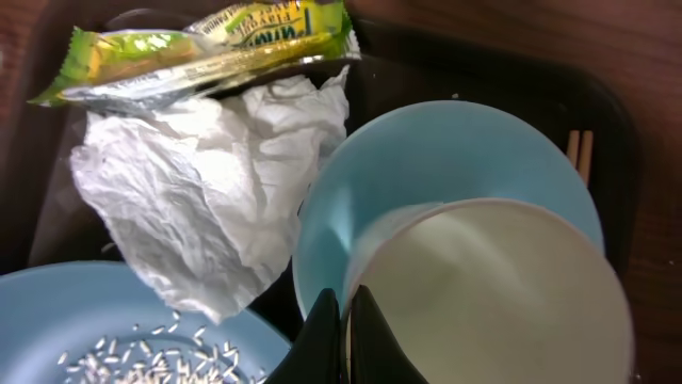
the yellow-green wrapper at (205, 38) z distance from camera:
17.3 cm.
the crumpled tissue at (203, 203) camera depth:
13.8 cm.
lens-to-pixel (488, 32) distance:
19.0 cm.
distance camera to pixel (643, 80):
19.4 cm.
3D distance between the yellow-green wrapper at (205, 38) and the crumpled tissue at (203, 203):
8.9 cm.
